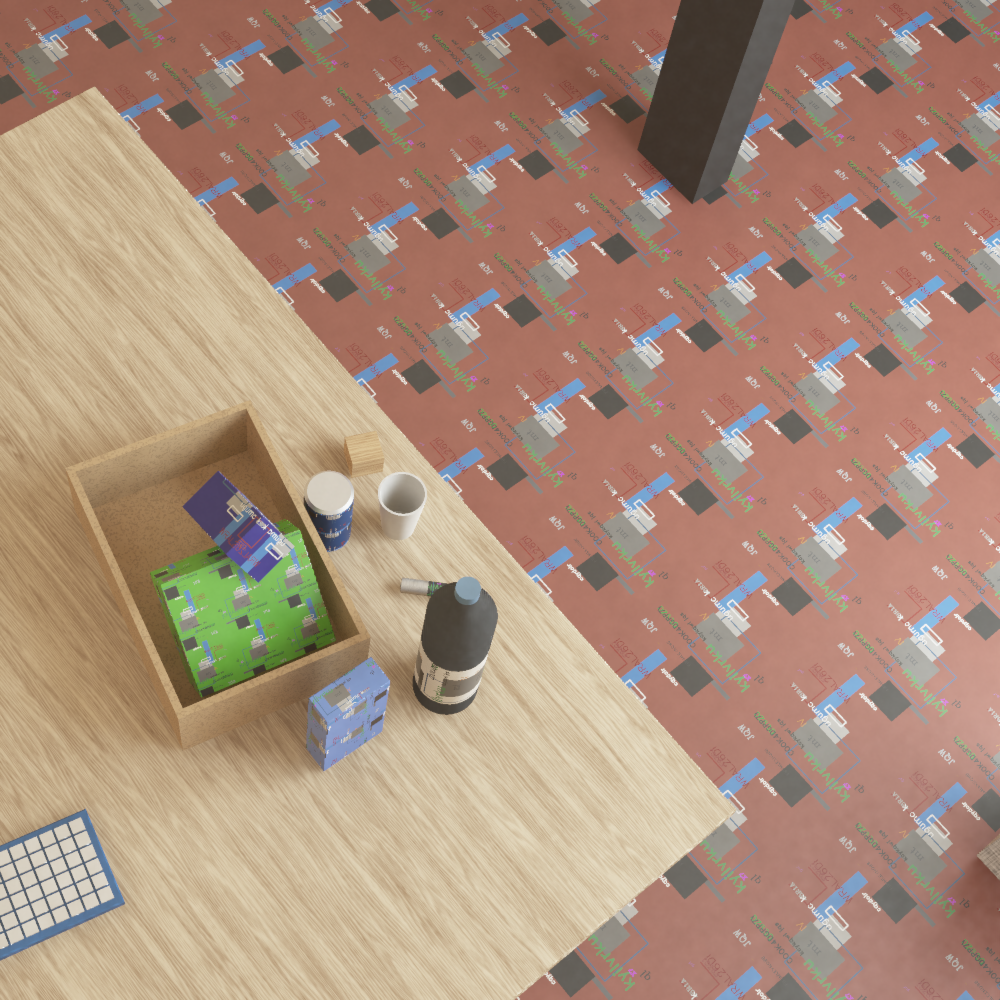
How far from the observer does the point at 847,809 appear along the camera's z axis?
293.4cm

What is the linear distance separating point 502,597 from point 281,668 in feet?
1.170

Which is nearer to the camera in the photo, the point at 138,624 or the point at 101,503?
the point at 138,624

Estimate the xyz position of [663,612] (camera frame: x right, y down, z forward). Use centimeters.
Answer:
(29.1, 20.0, 306.4)

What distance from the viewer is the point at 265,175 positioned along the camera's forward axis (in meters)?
3.399

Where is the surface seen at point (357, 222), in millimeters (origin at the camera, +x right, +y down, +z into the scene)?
(-279, -544, 3373)

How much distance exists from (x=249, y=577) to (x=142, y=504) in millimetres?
262

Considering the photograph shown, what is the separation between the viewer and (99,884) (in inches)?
82.95

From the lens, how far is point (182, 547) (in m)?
2.340

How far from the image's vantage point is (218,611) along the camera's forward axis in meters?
2.181

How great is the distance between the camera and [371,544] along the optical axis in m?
2.378

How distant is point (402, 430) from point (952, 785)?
1.162m

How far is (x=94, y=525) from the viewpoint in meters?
2.212

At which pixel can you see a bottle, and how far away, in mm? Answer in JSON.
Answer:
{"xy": [454, 646], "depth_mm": 2071}

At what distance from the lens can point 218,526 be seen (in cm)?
217.0

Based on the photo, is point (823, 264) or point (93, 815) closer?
point (93, 815)

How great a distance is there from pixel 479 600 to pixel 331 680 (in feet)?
1.014

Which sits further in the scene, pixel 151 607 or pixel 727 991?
pixel 727 991
